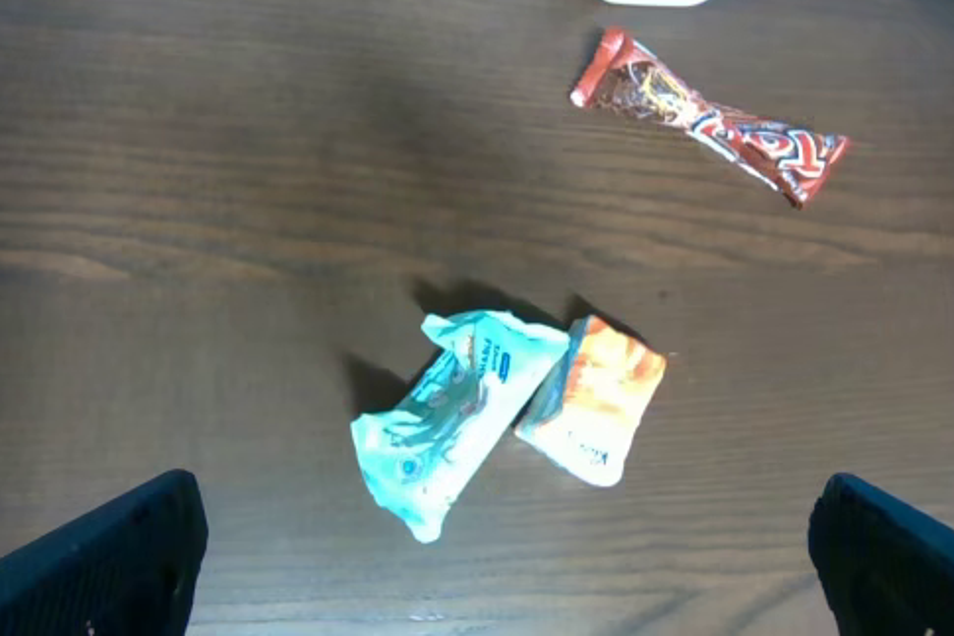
> If this shot were printed on clear film and looked at from the front, would the teal packet at 423,442 appear on the left or right of the snack packet at 589,402?
left
> Scanning the photo from left to right, which object comes up first: the snack packet at 589,402 or the teal packet at 423,442?
the teal packet
